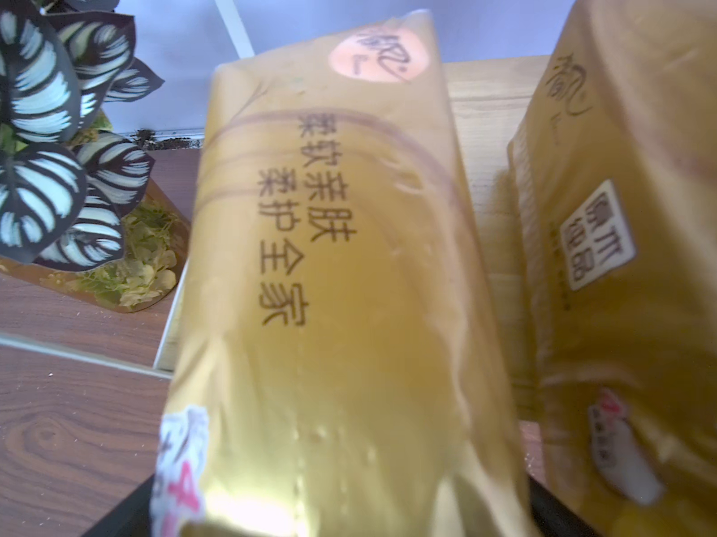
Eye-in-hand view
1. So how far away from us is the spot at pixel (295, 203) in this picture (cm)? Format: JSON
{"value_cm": 7.1}
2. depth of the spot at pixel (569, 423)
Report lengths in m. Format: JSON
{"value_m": 0.100}
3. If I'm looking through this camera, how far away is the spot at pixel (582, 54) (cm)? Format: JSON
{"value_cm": 10.7}
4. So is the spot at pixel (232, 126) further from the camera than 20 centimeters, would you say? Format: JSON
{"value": false}
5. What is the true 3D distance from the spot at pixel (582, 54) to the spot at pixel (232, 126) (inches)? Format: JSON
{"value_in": 4.4}
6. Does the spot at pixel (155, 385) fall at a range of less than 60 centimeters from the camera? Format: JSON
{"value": true}
